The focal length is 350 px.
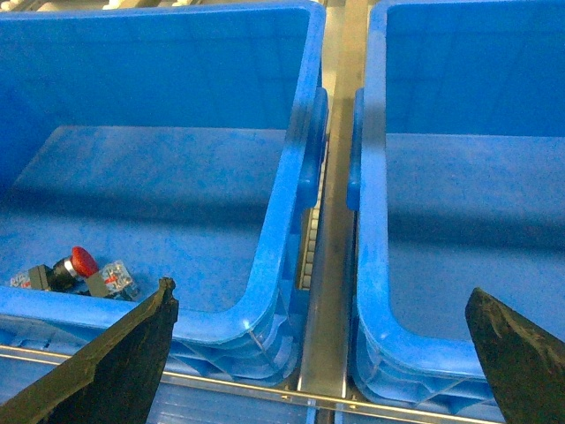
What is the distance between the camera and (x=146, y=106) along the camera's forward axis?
0.460 meters

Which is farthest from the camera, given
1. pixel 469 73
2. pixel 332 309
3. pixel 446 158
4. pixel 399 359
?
pixel 446 158

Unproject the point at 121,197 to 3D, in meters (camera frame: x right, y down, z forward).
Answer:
(-0.208, -0.029, 0.436)

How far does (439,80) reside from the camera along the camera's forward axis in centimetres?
36.4

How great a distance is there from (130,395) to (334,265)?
10.50 inches

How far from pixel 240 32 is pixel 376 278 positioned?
0.972 feet

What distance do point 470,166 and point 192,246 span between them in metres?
0.323

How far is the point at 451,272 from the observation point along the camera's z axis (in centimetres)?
33.6

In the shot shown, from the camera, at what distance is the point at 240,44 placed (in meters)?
0.360

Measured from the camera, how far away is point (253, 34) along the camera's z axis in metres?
0.350

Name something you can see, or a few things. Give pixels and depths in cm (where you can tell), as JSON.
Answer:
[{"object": "metal rail", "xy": [331, 266], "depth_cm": 33.3}, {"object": "black-and-clear switch block", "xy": [112, 278]}, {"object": "red button", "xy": [79, 262], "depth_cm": 34.8}]

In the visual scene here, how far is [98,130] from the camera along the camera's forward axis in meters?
0.503

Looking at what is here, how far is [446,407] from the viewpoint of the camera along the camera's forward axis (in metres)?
0.250

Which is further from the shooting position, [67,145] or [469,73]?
[67,145]

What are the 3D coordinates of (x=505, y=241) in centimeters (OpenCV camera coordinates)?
(21.4, 2.1, 34.8)

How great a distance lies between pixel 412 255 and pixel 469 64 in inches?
7.75

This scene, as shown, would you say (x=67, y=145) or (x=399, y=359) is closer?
(x=399, y=359)

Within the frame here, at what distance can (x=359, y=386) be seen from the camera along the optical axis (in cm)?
26.7
